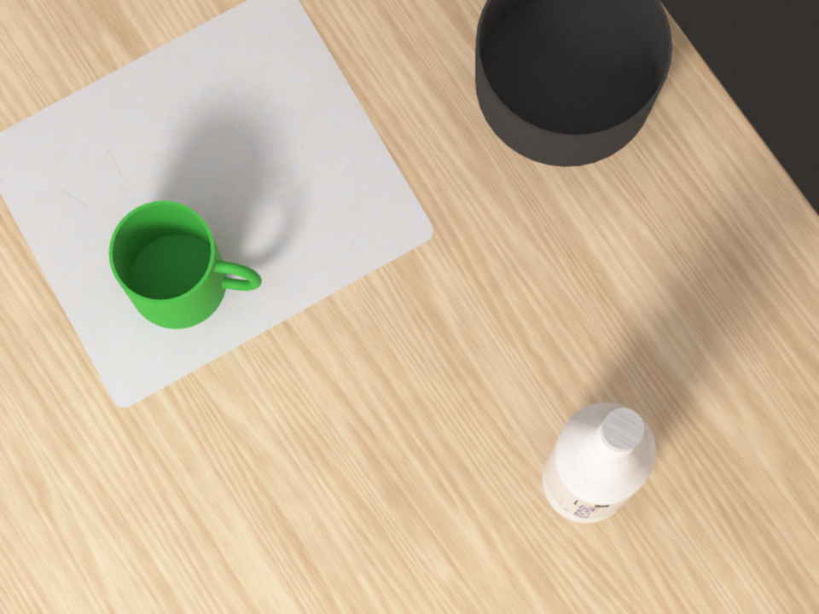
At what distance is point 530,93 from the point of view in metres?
1.71

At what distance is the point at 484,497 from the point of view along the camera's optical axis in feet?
5.36

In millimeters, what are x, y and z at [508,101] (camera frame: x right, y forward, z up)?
(90, 1707, 186)

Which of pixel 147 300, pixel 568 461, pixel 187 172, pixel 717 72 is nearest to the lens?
pixel 568 461

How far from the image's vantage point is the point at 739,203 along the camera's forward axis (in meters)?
1.69

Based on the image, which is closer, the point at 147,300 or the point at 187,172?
the point at 147,300

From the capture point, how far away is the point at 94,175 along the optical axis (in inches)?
66.79

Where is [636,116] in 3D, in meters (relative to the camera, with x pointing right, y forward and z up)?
(0.195, 1.608, 0.163)

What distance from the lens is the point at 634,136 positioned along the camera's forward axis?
66.69 inches

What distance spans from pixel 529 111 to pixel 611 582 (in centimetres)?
42.8

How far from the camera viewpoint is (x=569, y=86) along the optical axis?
1.71 meters

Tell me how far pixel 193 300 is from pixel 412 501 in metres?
0.26

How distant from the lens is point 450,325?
1667mm

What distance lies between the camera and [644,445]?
4.684 ft

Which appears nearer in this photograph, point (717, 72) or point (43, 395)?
point (43, 395)

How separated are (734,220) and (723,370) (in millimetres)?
138

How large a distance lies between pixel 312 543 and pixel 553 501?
0.694 feet
